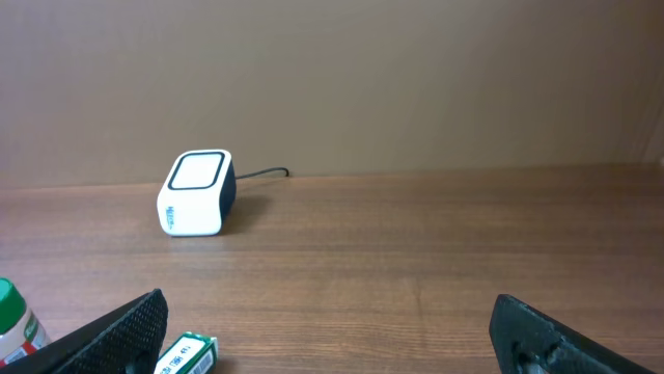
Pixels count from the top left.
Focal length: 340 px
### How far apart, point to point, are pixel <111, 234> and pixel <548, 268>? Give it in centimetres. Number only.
57.8

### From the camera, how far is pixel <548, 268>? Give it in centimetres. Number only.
36.7

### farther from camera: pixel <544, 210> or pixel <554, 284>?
pixel <544, 210>

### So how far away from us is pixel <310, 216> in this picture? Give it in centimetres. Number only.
50.1

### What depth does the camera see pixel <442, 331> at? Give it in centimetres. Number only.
30.3

